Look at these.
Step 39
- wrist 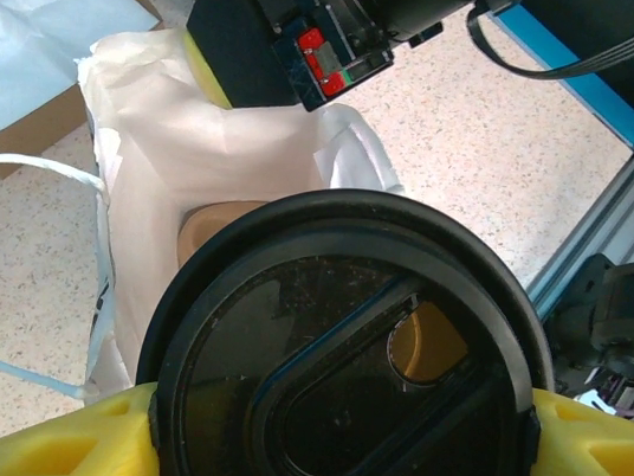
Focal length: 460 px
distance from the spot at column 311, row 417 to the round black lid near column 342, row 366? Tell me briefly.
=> About 11 mm apart.
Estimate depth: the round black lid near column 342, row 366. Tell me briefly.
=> Estimated at 85 mm.
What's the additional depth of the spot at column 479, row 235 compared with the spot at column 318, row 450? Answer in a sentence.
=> The spot at column 479, row 235 sits 410 mm further back.
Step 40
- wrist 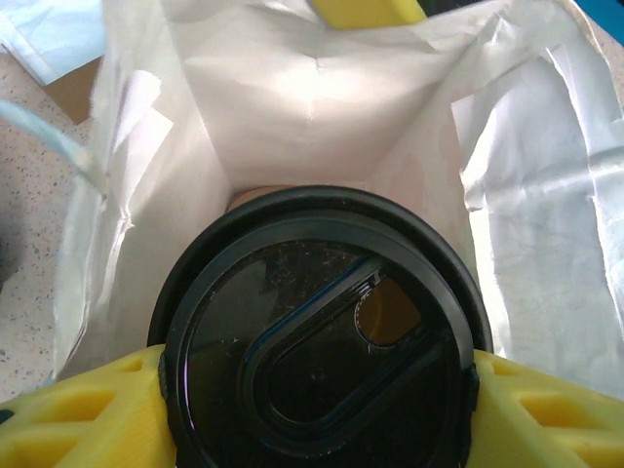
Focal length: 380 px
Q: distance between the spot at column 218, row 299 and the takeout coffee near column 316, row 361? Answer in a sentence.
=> I'd say 26 mm.
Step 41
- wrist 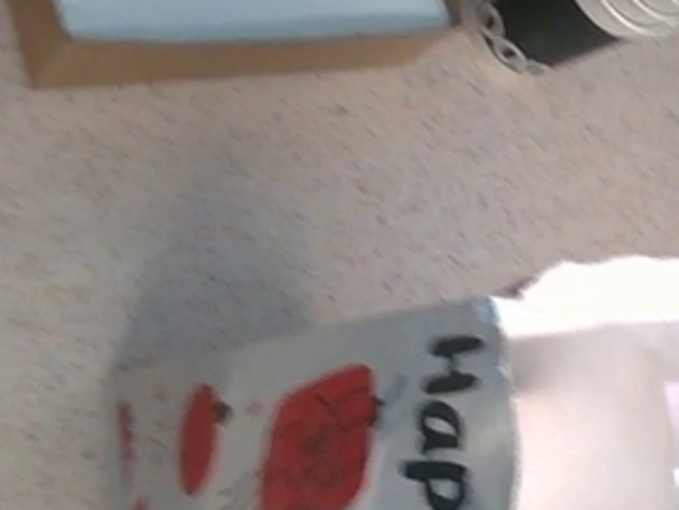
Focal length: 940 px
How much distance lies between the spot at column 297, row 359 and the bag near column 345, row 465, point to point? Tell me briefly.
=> roughly 49 mm
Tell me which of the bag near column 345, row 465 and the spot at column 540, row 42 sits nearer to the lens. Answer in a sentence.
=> The bag near column 345, row 465 is the nearer one.
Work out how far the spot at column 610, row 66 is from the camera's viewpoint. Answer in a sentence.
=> Its depth is about 631 mm.
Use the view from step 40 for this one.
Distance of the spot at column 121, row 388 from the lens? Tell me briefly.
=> Roughly 71 mm.
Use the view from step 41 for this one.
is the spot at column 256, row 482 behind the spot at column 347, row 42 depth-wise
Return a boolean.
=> false
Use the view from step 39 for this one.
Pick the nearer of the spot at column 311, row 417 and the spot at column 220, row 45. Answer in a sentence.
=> The closer one is the spot at column 311, row 417.
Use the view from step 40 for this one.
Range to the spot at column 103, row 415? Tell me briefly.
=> Close to 62 mm.
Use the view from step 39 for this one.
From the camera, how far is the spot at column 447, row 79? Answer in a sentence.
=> I'd estimate 547 mm.
